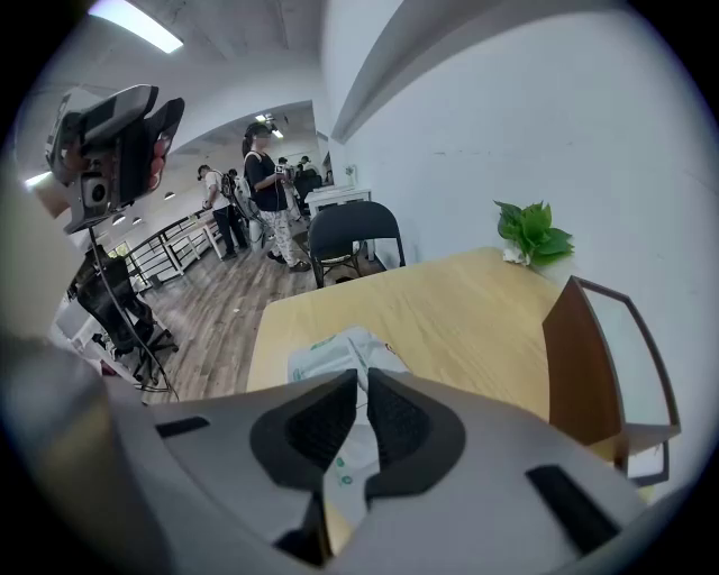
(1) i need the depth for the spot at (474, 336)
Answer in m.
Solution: Somewhere near 0.220 metres.
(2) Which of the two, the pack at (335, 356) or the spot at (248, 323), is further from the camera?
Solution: The farther one is the spot at (248, 323).
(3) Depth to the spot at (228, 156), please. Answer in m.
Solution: It's 2.945 metres away.
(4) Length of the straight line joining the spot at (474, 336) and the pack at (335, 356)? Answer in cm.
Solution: I get 19.8 centimetres.
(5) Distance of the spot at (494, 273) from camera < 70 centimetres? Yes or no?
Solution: yes
